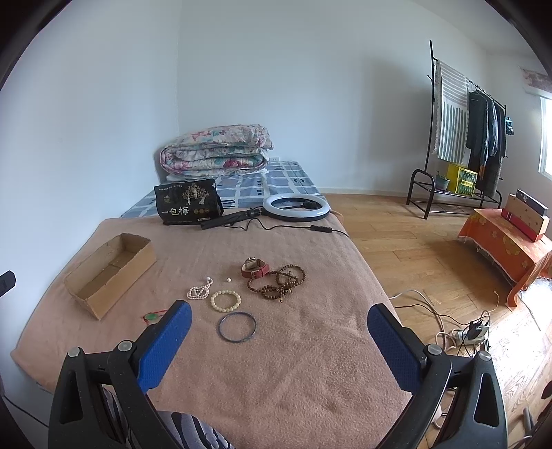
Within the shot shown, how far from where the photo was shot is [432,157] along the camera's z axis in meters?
1.548

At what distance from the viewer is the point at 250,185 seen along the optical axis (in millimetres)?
1133

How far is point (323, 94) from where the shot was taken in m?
1.467

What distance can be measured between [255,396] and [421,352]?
276mm

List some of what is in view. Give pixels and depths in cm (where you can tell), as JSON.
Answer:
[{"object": "soft brown blanket", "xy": [276, 380], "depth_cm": 27.3}, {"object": "red watch", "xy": [255, 269], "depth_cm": 50.1}, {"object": "wood floor", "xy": [396, 241], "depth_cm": 121.6}, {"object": "clothes rack", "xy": [431, 115]}, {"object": "dark bangle", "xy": [237, 326]}, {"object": "pale bead bracelet", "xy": [225, 300]}]

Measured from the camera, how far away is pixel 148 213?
33.17 inches

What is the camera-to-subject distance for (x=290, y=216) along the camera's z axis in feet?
2.322

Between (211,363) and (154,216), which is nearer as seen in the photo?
(211,363)

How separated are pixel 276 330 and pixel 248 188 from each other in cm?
85.7

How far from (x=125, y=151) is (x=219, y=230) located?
778mm

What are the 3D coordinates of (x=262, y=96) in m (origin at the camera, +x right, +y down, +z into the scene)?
(-0.127, -1.180, 1.460)

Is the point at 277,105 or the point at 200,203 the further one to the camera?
the point at 277,105

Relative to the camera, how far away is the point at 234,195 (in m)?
1.004

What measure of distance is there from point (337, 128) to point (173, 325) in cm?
194.1

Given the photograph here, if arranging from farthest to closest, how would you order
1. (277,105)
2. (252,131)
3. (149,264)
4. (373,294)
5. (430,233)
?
(277,105) → (430,233) → (252,131) → (149,264) → (373,294)

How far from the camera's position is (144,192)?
1093 mm

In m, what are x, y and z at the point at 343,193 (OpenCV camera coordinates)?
(0.636, -0.451, 1.970)

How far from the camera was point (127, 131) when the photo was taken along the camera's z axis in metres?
0.820
